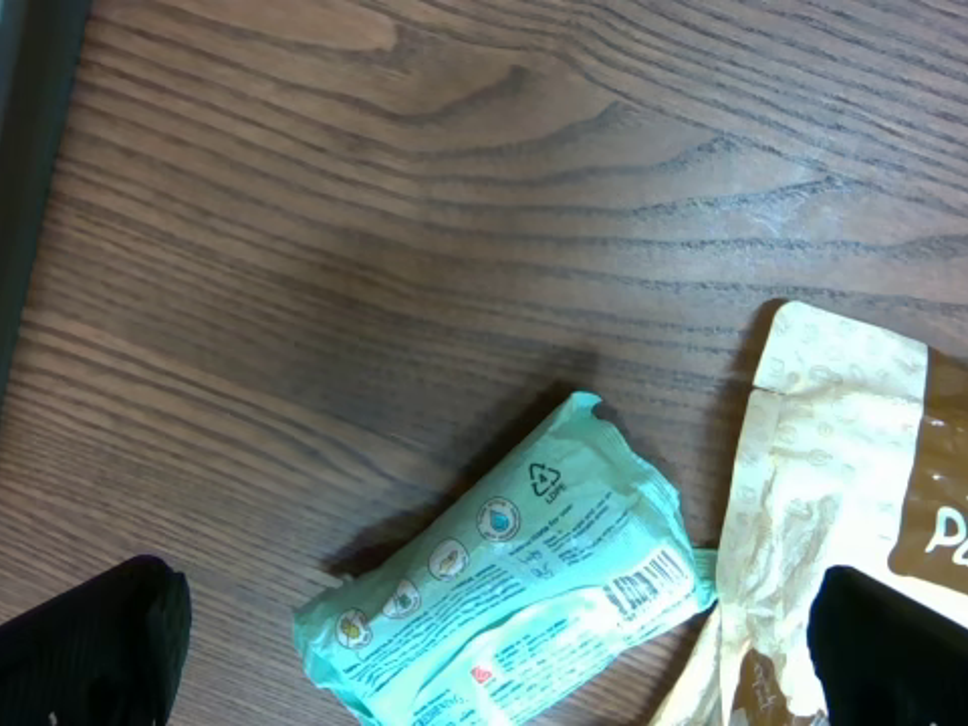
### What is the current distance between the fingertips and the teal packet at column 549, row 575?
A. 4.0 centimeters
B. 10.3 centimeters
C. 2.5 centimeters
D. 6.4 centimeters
B.

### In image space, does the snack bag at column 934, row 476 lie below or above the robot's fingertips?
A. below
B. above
B.

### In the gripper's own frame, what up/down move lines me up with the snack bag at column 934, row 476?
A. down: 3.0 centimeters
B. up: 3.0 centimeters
A.

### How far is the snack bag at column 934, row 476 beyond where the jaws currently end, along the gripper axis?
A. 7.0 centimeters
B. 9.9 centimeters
A.

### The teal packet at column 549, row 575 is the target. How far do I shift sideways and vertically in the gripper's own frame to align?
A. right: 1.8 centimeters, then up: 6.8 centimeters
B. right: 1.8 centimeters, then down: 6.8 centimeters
B.

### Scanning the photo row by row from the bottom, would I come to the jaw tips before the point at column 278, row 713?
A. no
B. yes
A.

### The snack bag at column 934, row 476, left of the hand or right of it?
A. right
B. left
A.

